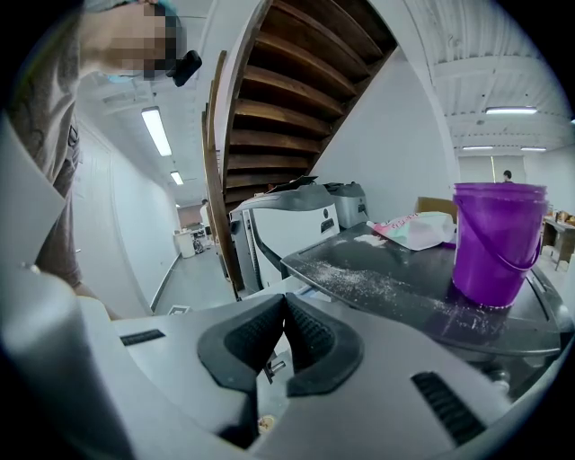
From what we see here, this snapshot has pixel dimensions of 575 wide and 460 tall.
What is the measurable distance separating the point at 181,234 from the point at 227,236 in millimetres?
3173

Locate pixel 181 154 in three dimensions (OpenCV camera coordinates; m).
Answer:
(-2.319, -1.650, 2.295)

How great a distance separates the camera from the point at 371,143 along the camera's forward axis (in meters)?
1.108

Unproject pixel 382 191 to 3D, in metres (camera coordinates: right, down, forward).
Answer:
(0.947, -0.377, 1.177)

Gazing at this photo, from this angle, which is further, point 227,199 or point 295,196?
point 227,199

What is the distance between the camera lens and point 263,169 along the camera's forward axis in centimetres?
154.7

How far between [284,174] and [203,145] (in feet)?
3.640

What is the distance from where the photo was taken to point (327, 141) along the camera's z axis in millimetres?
1477

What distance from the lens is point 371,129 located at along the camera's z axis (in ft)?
3.469

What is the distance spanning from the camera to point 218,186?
1.426 meters

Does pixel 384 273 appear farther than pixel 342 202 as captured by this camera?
No

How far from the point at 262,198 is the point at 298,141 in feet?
3.751

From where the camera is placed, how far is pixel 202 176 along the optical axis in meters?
3.744

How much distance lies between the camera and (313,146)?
1.537 m

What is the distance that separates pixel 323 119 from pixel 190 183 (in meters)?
4.580

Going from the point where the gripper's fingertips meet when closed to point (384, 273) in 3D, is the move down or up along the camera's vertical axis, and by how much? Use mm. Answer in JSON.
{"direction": "down", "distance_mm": 35}

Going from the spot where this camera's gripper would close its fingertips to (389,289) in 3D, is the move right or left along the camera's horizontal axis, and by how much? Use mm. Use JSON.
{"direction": "right", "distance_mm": 177}

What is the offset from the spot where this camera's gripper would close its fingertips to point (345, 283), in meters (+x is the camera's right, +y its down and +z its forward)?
(0.115, 0.048, 0.126)

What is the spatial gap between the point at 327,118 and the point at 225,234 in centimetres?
179.9

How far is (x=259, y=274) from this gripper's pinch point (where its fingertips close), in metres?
0.734

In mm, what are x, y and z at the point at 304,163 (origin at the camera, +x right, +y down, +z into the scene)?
(227, -930, 1781)

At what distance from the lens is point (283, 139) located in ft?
4.259

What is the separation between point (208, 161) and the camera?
1329 mm

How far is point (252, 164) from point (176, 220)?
162.49 inches

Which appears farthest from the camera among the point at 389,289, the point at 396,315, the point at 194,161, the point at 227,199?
the point at 194,161

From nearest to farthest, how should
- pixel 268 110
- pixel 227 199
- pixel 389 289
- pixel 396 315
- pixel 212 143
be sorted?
1. pixel 396 315
2. pixel 389 289
3. pixel 268 110
4. pixel 212 143
5. pixel 227 199

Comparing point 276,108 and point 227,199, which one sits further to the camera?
point 227,199
